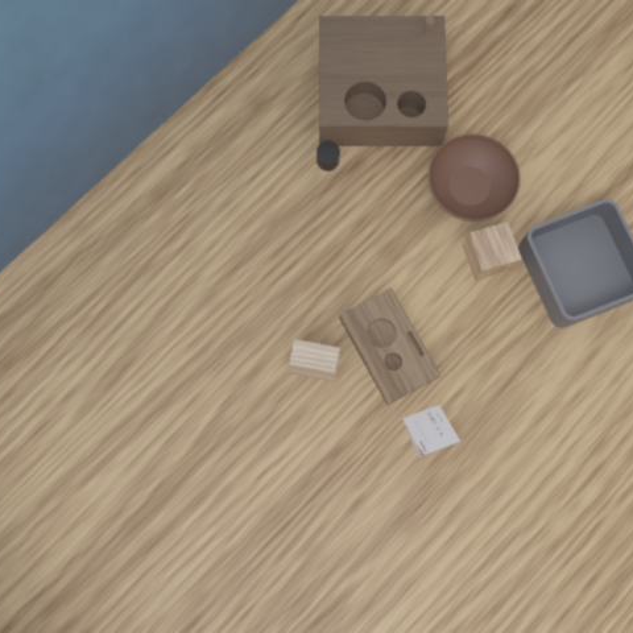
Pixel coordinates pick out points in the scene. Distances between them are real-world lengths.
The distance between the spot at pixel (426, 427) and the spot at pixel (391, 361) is 8.8 cm.
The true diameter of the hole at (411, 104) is 3.4 cm.
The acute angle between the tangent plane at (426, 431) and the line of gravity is 50 degrees.
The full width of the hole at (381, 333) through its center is 3.5 cm.
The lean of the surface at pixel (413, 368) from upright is 90 degrees.
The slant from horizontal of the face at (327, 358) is 0 degrees.
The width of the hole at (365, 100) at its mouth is 5.0 cm.
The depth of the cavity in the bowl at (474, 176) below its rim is 2.9 cm.
